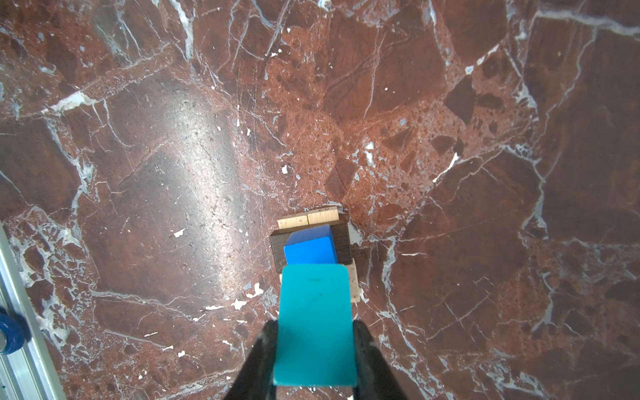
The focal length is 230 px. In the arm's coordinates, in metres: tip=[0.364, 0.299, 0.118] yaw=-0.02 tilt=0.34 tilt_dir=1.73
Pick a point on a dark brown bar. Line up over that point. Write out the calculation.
Dark brown bar: at (277, 247)
Where the gripper would land: (309, 330)
Gap right in the image: about -0.030 m
Gap up in the image: about 0.007 m
Image right, in the arm's axes = (cos(yaw), sin(yaw)) = (cos(-0.02), sin(-0.02)) = (1.000, -0.020)
Image up, in the arm's axes = (-sin(yaw), cos(yaw)) = (0.020, 1.000)
Move = gap right * image right + gap up * image up = -0.030 * (1.000, -0.020) + 0.007 * (0.020, 1.000) = (-0.030, 0.008) m
New position = tip + move = (0.364, 0.299) + (-0.030, 0.008) = (0.334, 0.307) m
Length of the move = sqrt((-0.030)^2 + 0.008^2) = 0.031 m
Already lined up (within 0.02 m)? 0.031 >= 0.02, so no
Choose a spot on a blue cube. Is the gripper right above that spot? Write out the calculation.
Blue cube: at (312, 247)
Where the gripper would land: (309, 330)
Gap right in the image: about -0.001 m
Gap up in the image: about 0.018 m
Image right, in the arm's axes = (cos(yaw), sin(yaw)) = (cos(-0.02), sin(-0.02)) = (1.000, -0.020)
Image up, in the arm's axes = (-sin(yaw), cos(yaw)) = (0.020, 1.000)
Move = gap right * image right + gap up * image up = -0.001 * (1.000, -0.020) + 0.018 * (0.020, 1.000) = (-0.001, 0.018) m
New position = tip + move = (0.364, 0.299) + (-0.001, 0.018) = (0.363, 0.317) m
Length of the move = sqrt((-0.001)^2 + 0.018^2) = 0.018 m
Lined up (within 0.02 m)? 0.018 < 0.02, so yes
